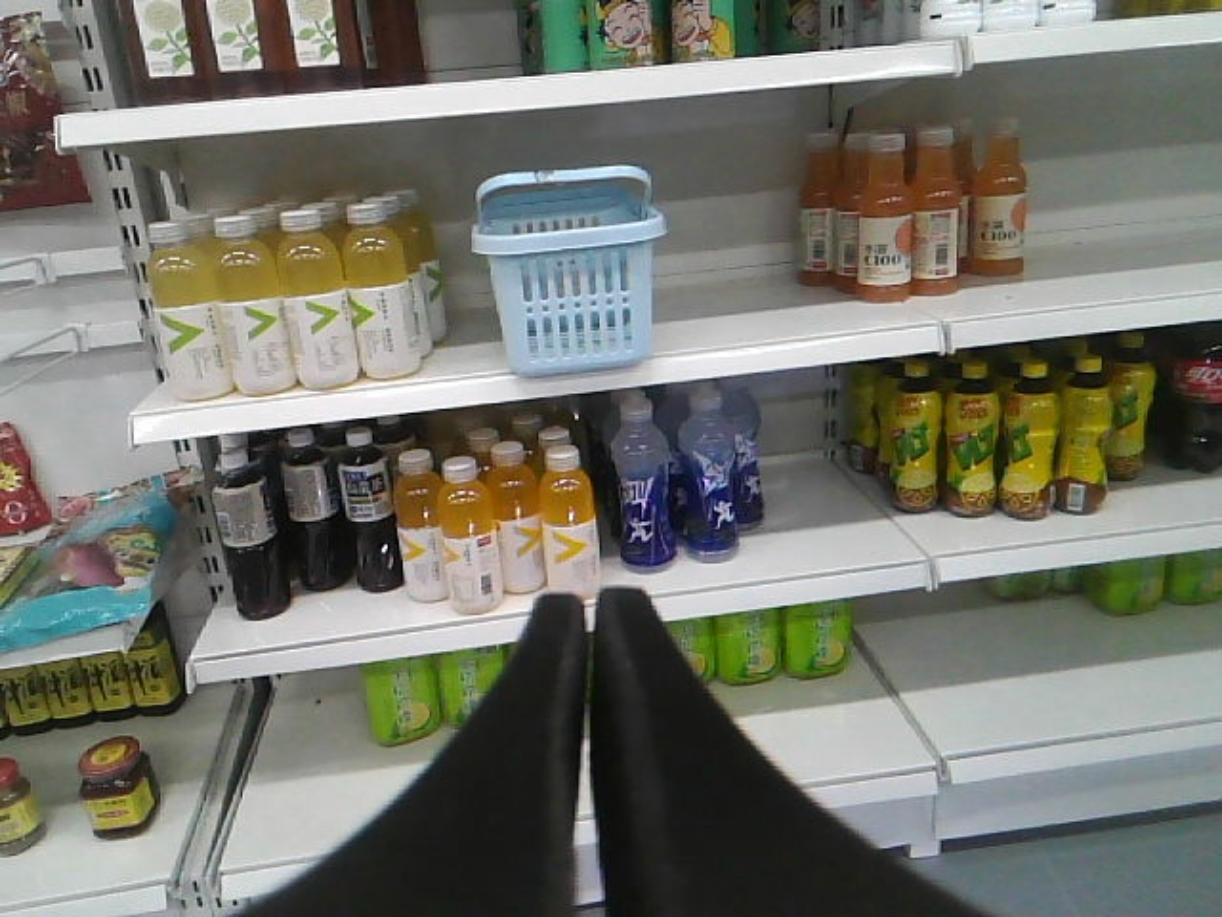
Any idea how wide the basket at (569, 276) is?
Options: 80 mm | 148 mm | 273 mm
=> 148 mm
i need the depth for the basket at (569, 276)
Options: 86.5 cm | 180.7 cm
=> 86.5 cm
